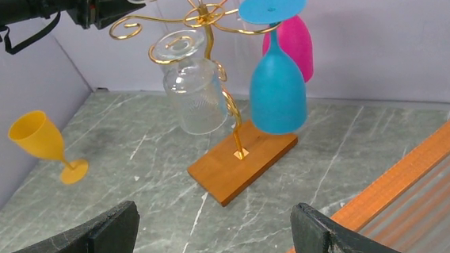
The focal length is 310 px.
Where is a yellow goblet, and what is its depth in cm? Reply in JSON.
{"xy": [34, 132], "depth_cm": 61.6}
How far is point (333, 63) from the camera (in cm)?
65.9
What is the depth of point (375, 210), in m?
0.23
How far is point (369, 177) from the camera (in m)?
0.57
